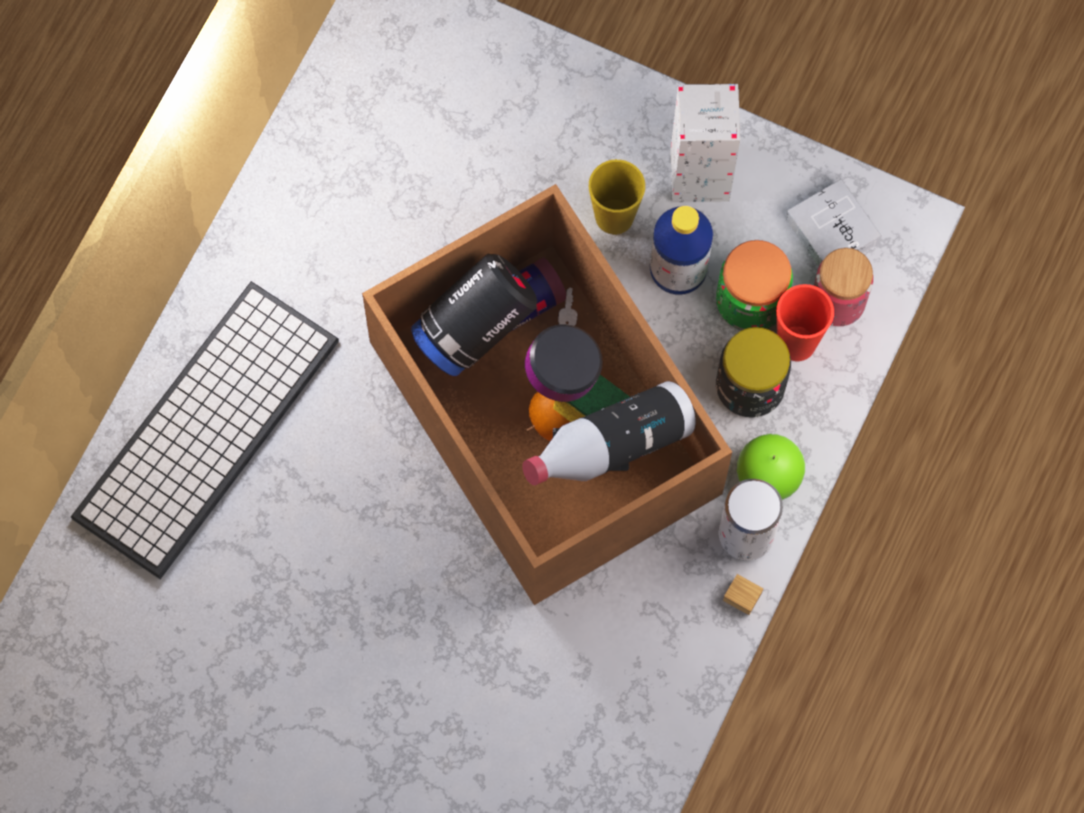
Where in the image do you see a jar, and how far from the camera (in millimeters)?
[753, 372], 3375 millimeters

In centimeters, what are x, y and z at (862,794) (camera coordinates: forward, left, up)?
(422.6, -46.4, -56.3)

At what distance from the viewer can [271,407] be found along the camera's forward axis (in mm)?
3448

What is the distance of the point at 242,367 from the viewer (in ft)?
11.363

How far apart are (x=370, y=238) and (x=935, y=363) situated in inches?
47.80

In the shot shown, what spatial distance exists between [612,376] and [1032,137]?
52.16 inches

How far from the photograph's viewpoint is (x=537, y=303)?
3.455m

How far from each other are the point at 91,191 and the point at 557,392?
4.677ft

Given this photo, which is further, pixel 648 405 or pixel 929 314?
pixel 929 314

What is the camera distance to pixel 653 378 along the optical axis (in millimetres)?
3403

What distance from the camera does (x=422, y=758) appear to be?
3337 mm

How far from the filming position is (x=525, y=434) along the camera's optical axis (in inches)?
135.99

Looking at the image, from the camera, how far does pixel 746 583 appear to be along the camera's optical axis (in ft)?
11.089

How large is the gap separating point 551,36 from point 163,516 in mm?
772

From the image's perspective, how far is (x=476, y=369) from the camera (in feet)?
11.413

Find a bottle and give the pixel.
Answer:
[615, 435]

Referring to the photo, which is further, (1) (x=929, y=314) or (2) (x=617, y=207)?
(1) (x=929, y=314)

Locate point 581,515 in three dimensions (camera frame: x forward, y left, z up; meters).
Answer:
(3.424, -0.046, -0.128)
